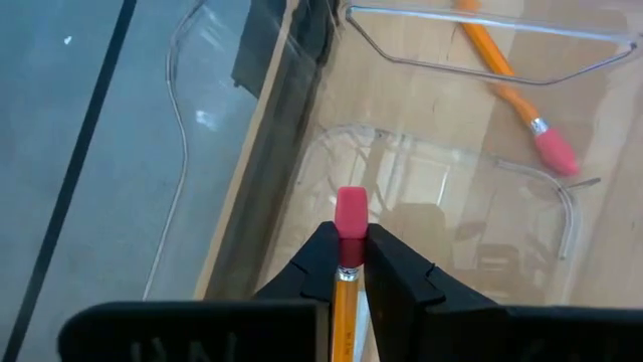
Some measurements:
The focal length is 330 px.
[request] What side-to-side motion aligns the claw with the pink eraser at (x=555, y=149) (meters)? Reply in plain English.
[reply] Lining my fingers up with the pink eraser at (x=555, y=149) takes a sideways move of 0.104 metres to the right.
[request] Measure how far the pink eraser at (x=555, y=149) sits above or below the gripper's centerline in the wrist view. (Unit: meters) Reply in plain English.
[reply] From the hand camera's perspective, the pink eraser at (x=555, y=149) is offset from the gripper centerline by 0.017 metres up.
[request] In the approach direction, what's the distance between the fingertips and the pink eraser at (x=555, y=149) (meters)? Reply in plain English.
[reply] The approach-axis offset between the TCP and the pink eraser at (x=555, y=149) is 0.060 metres.
